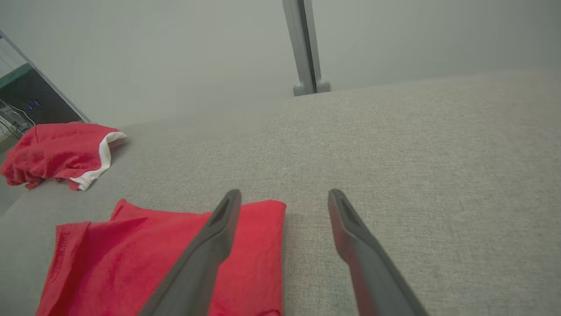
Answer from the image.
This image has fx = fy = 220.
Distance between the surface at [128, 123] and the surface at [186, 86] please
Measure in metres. Approximately 0.406 metres
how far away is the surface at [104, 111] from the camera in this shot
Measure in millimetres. Approximately 914 millimetres
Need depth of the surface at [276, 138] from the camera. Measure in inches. Approximately 11.3 inches
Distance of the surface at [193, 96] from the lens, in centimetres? Approximately 77.3 centimetres
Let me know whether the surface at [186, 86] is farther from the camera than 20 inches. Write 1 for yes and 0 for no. 1
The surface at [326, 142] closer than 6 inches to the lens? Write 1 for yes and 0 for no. 0
